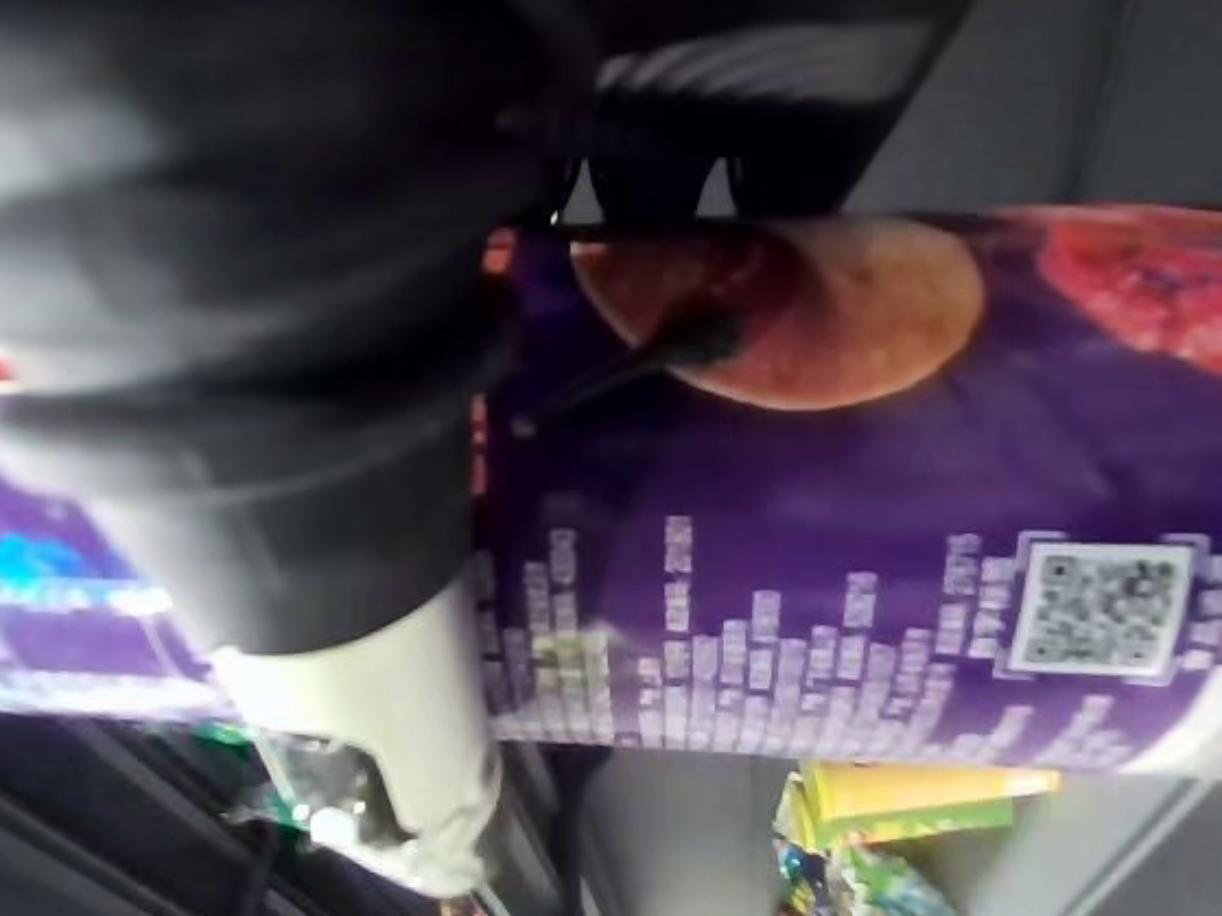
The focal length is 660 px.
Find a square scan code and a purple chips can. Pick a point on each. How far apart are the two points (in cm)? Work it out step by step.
Square scan code: at (1105, 611), depth ≈ 7.3 cm
Purple chips can: at (842, 479), depth ≈ 7.4 cm
Difference in the image plane ≈ 3.2 cm
Depth difference = 7.4 - 7.3 = 0.1 cm
Total distance = sqrt(difference in the image plane^2 + depth difference^2) = sqrt(3.2^2 + 0.1^2) = 3.2 cm
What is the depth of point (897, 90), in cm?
7.1
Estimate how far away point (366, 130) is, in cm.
4.4
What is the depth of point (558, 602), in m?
0.080
